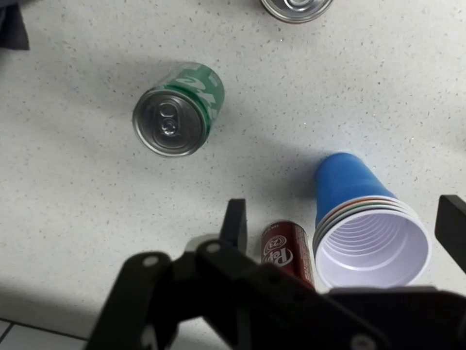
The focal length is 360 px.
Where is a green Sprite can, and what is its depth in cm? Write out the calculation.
Pixel: (180, 105)
Edge pixels: (158, 83), (206, 140)
Span in the image = sqrt((206 - 158)**2 + (140 - 83)**2) = 75 px
Actual span ~ 5.3 cm
Distance from the camera = focal length * actual span / span in the image = 360 * 5.3 / 75 = 25.4 cm
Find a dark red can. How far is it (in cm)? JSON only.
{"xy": [283, 239], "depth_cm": 40.2}
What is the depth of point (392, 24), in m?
0.34
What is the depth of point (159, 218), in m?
0.43
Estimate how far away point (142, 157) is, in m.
0.40
